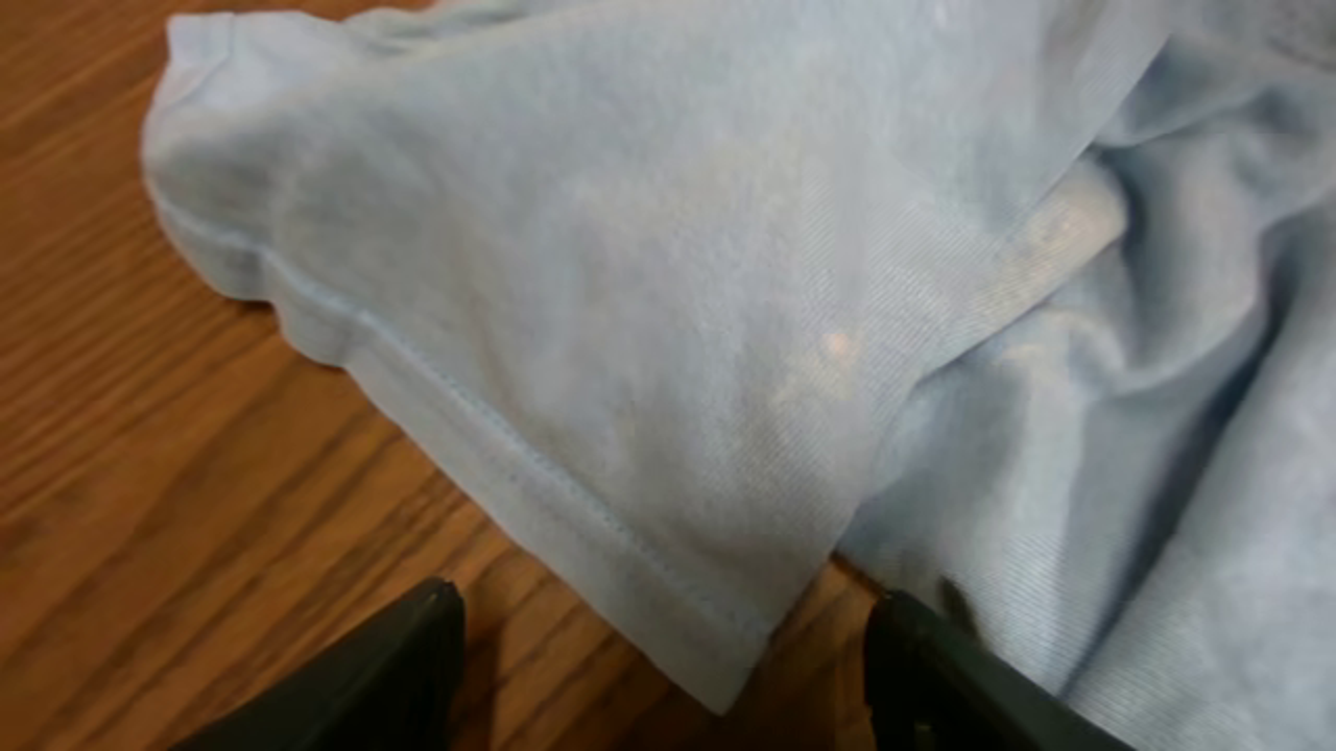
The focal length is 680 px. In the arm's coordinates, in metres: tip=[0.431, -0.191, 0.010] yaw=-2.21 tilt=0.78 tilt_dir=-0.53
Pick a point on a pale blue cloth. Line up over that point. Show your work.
Pale blue cloth: at (762, 268)
Where the gripper would land: (672, 616)
Gap right in the image ~ 0.014 m
Gap up in the image ~ 0.049 m
Image right, in the arm's axes = (cos(yaw), sin(yaw)) = (cos(-2.21), sin(-2.21)) = (-0.597, -0.803)
Image up, in the arm's axes = (-sin(yaw), cos(yaw)) = (0.803, -0.597)
Move = gap right * image right + gap up * image up = 0.014 * (-0.597, -0.803) + 0.049 * (0.803, -0.597) = (0.031, -0.040) m
Target = tip + move = (0.431, -0.191) + (0.031, -0.040) = (0.462, -0.231) m
Distance to move = sqrt(0.031**2 + (-0.040)**2) = 0.051 m
Lined up to begin with (within 0.02 m)? 0.051 >= 0.02, so no
